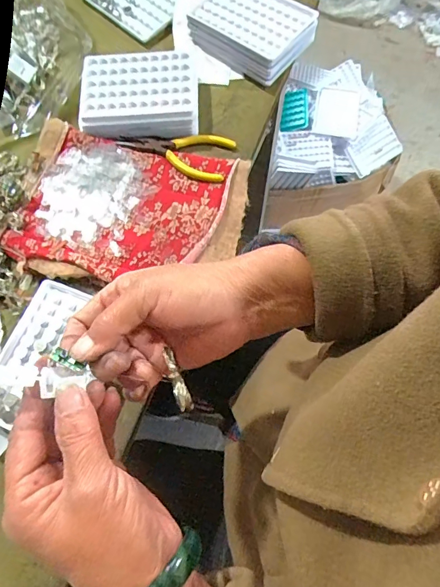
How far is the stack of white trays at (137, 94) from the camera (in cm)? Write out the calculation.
Opposite edges: (80, 94), (198, 94)
Real size ≈ 13.1 cm
Size in the image = 198 − 80 = 118 px
Focal length ≈ 400 px
Distance = focal length × real size / size in the image = 400 × 13.1 / 118 = 44.4 cm
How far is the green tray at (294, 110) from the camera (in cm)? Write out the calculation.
Opposite edges: (295, 89), (294, 131)
Real size ≈ 9.3 cm
Size in the image = √((295 − 294)² + (131 − 89)²) = 42 px
Distance = focal length × real size / size in the image = 400 × 9.3 / 42 = 88.6 cm
